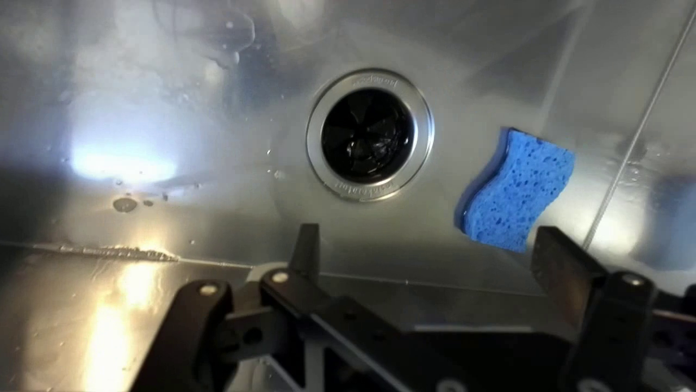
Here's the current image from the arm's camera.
Nearer to camera: the spot at (190, 188), or the drain at (368, 136)?
(A) the drain at (368, 136) (B) the spot at (190, 188)

B

Pick the nearer of the spot at (354, 351) and the spot at (520, 23).
(A) the spot at (520, 23) (B) the spot at (354, 351)

B

What's the z-distance of the blue sponge at (519, 190) from the camera?
(A) 0.39 m (B) 0.20 m (C) 0.10 m (D) 0.76 m

A

When you look at this picture and think about how far things are from the camera, which would you say is nearer, the spot at (69, 89) or the spot at (561, 185)?
(A) the spot at (561, 185) (B) the spot at (69, 89)

B

Seen from the camera, which is farther off, the spot at (517, 251) or the spot at (14, 195)?
(A) the spot at (517, 251) (B) the spot at (14, 195)

A

In the actual world, the blue sponge at (519, 190) is how far from the spot at (520, 23)?
(A) 0.10 m (B) 0.15 m

B

What's the spatial distance between the spot at (69, 89) and the drain at (368, 136)?
(A) 1.99 m (B) 0.99 m (C) 0.25 m (D) 0.49 m

C

Judging from the image, how far is the spot at (354, 351) from the spot at (517, 251)?
(A) 2.77 m (B) 1.46 m (C) 0.77 m (D) 0.40 m

D

